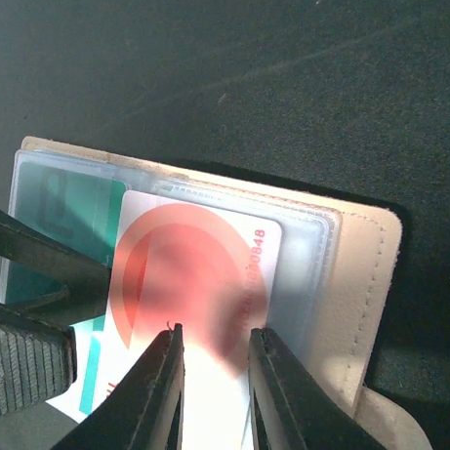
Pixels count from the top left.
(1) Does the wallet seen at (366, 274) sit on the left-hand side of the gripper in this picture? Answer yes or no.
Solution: No
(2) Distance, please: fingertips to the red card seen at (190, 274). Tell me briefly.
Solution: The red card seen at (190, 274) sits 0.9 in from the gripper's fingertips.
